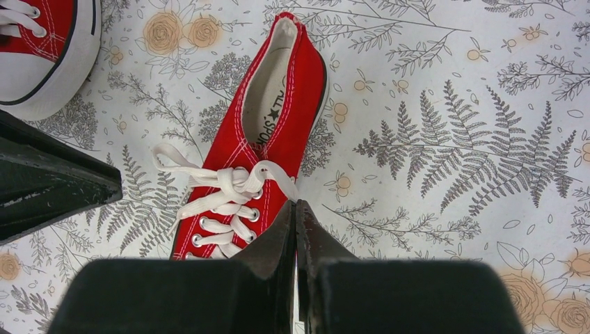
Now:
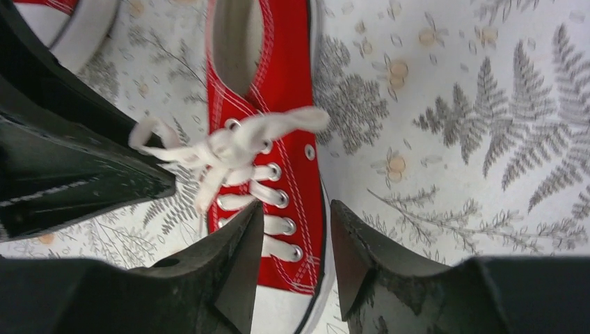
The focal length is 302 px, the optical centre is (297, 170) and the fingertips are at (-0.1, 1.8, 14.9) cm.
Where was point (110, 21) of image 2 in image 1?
[91, 67]
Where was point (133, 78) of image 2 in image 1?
[112, 117]
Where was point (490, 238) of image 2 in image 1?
[416, 235]
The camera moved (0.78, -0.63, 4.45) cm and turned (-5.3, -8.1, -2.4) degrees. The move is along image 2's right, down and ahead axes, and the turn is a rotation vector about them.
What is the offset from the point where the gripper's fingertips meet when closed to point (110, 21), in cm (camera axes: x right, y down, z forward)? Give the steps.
In image 1: (91, 67)
Lens distortion: small
Without the rotation = (91, 67) rotated by (5.3, 8.1, 2.4) degrees = (147, 37)
Parallax in x = 147 - 110 = 37 px
Pixels from centre = 147 - 297 = -150 px
Depth = (focal length · move right - pixels from centre · move ahead) / parallax = (302 · 0.78 - (-150) · 4.45) / 37 = (235.56 - (-667.5)) / 37 = 903.06 / 37 = 24.4 cm
Right of the camera ≈ -15.3 cm
Down from the camera ≈ -12.2 cm
Offset = (right, down, depth) - fingertips = (-15.3, -12.2, 24.4) - (-0.1, 1.8, 14.9) = (-15.2, -14.0, 9.5) cm
If I closed now, would that point be between the fingertips? no
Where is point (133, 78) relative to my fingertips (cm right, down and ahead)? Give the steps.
In image 1: (112, 117)
Lens distortion: small
Without the rotation = (112, 117) rotated by (5.3, 8.1, 2.4) degrees = (166, 86)
Parallax in x = 166 - 133 = 33 px
Pixels from centre = 166 - 297 = -131 px
Depth = (focal length · move right - pixels from centre · move ahead) / parallax = (302 · 0.78 - (-131) · 4.45) / 33 = (235.56 - (-582.95)) / 33 = 818.51 / 33 = 24.8 cm
Right of the camera ≈ -13.7 cm
Down from the camera ≈ -7.6 cm
Offset = (right, down, depth) - fingertips = (-13.7, -7.6, 24.8) - (-0.1, 1.8, 14.9) = (-13.6, -9.4, 9.9) cm
If I closed now, would that point be between the fingertips? no
